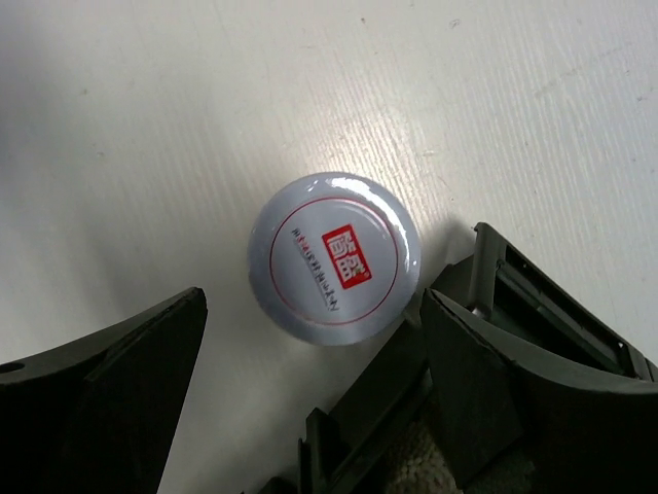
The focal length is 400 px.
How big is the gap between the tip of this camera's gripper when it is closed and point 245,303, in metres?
0.094

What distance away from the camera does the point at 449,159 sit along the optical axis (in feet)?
0.757

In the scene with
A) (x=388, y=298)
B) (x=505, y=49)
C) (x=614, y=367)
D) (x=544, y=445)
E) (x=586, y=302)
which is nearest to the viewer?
(x=544, y=445)

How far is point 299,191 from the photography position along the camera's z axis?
0.444 ft

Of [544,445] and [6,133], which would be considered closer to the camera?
[544,445]

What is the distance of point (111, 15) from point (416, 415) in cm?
24.8

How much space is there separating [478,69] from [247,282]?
0.178 metres

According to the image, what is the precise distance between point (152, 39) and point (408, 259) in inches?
7.23

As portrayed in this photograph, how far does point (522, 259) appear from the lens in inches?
8.07

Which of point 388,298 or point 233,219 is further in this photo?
point 233,219

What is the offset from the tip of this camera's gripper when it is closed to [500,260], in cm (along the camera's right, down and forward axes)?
(8.9, -1.3, 4.4)

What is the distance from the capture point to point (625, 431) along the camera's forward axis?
0.165 feet

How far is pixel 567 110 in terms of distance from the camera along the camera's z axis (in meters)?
0.232

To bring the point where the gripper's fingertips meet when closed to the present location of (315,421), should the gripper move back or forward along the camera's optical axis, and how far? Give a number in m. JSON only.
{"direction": "forward", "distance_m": 0.071}

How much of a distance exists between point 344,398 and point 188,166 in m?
0.158

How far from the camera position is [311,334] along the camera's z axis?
0.141 meters

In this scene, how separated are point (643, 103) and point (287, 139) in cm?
21.0

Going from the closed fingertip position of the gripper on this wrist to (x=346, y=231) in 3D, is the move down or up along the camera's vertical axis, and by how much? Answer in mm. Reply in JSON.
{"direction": "up", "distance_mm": 24}

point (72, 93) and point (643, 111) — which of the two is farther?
point (643, 111)

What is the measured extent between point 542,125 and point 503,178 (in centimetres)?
3.8

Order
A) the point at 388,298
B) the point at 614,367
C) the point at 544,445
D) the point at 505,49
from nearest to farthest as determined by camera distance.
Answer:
the point at 544,445 < the point at 388,298 < the point at 614,367 < the point at 505,49

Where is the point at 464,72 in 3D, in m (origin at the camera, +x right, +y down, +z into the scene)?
(0.076, -0.102, 0.226)

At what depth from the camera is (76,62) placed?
0.211m

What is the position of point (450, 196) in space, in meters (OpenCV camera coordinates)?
(0.070, -0.033, 0.233)

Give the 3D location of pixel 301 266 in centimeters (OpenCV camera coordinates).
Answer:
(-0.9, 0.4, 13.7)

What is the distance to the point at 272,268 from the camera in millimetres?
137

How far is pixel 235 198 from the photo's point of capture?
225mm
